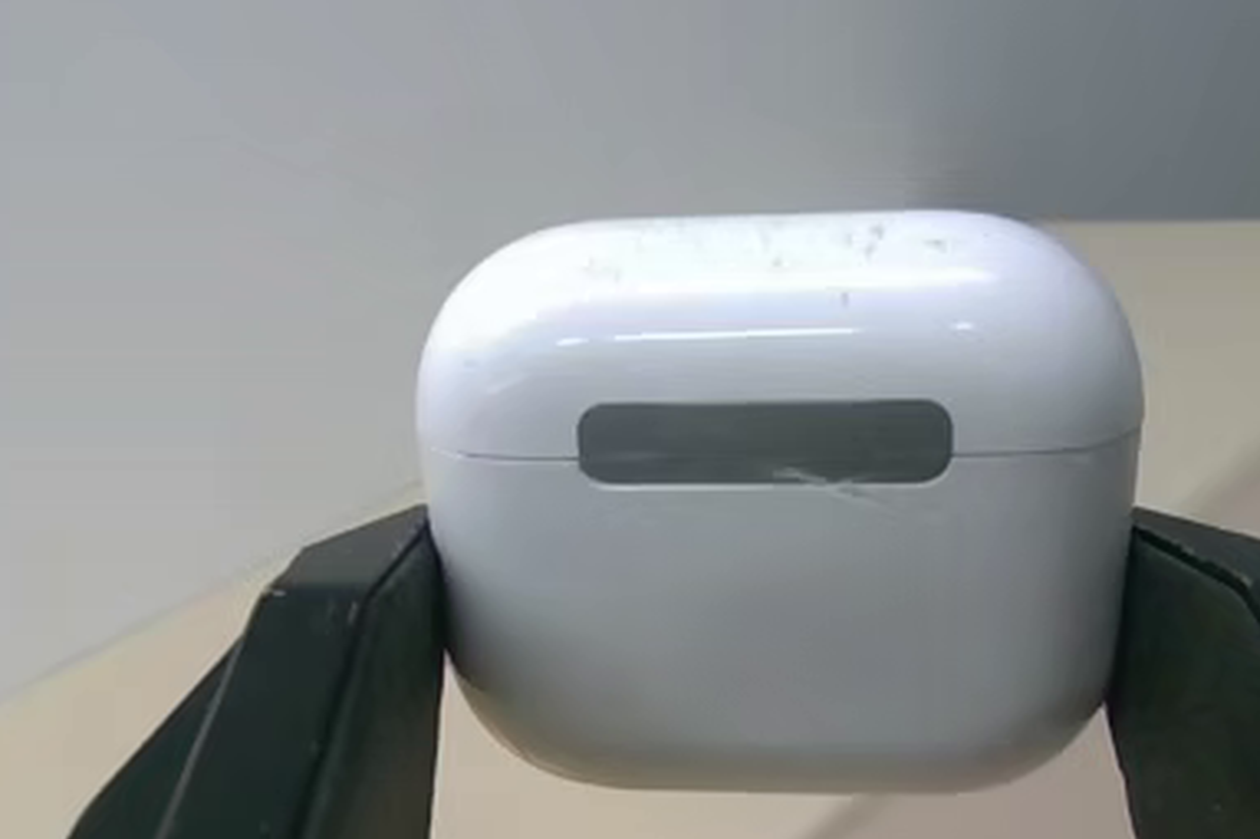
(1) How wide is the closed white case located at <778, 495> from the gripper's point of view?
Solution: 0.048 meters
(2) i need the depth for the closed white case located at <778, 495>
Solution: 0.085 meters
